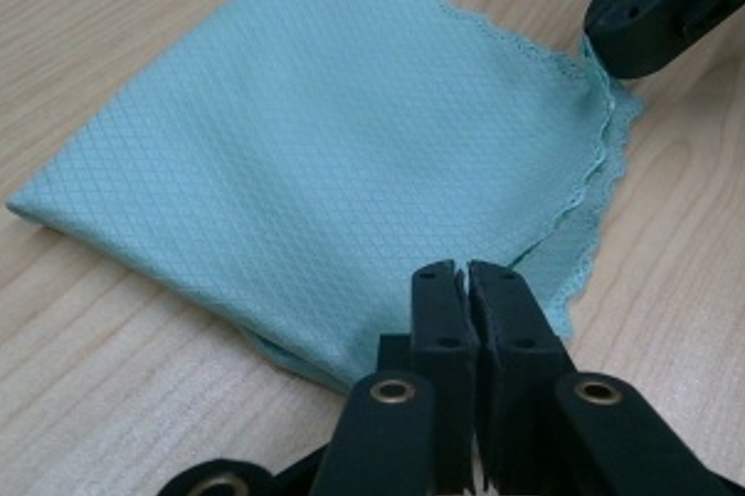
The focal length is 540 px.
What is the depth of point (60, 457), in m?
0.105
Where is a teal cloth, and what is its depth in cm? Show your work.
Location: (353, 139)
Endpoints: (120, 94), (589, 263)
Apparent span = √((589 − 120)² + (263 − 94)²) = 499 px
Actual span ≈ 12.2 cm
Distance from the camera = focal length × actual span / apparent span = 540 × 12.2 / 499 = 13.2 cm
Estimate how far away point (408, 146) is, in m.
0.142
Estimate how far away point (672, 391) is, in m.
0.122
